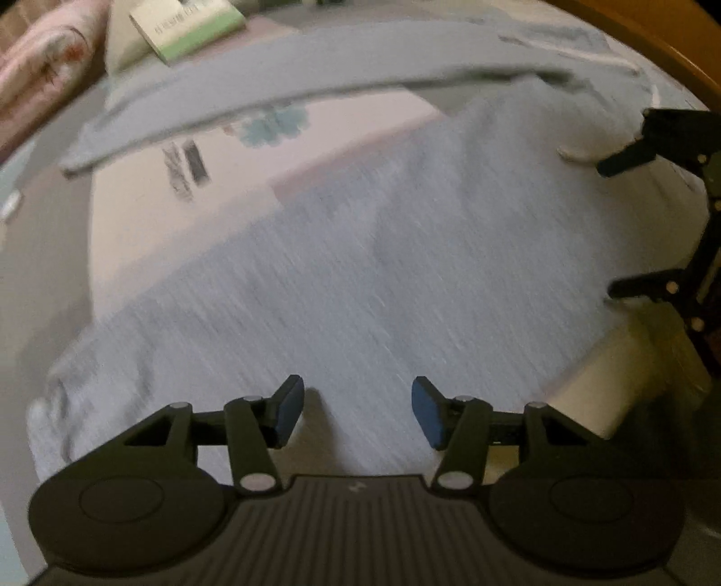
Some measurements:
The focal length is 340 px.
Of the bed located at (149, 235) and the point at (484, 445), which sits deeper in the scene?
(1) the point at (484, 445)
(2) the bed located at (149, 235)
2
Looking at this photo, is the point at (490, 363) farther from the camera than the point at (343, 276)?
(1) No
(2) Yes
1
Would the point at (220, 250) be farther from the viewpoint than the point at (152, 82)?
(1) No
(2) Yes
1
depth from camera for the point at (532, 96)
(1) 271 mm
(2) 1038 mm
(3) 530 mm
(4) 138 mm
1
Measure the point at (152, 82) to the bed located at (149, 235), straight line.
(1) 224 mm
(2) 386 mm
2
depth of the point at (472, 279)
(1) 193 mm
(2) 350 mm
1
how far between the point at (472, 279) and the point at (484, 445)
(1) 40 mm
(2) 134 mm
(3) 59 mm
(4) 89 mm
2
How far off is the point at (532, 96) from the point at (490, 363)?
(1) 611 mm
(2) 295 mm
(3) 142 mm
2
